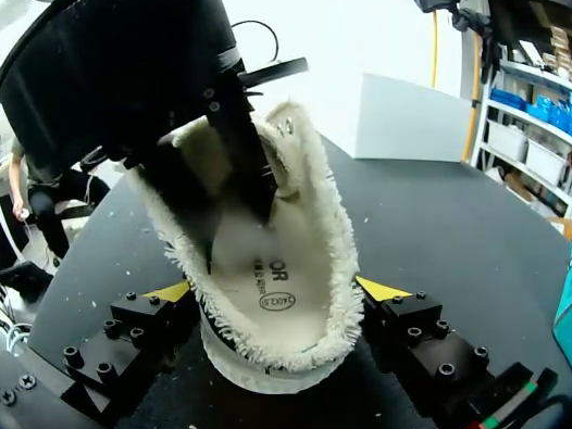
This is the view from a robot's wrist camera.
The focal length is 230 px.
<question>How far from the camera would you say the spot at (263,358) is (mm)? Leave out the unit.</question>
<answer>76</answer>
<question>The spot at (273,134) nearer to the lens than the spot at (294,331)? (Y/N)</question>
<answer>N</answer>
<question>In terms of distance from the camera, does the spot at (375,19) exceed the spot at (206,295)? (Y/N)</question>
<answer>Y</answer>
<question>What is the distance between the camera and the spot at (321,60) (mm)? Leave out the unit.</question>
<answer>1272</answer>
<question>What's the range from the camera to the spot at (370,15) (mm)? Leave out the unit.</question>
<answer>1089</answer>
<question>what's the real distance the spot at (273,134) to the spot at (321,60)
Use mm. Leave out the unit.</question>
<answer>1524</answer>
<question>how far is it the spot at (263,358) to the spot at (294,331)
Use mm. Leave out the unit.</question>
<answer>20</answer>
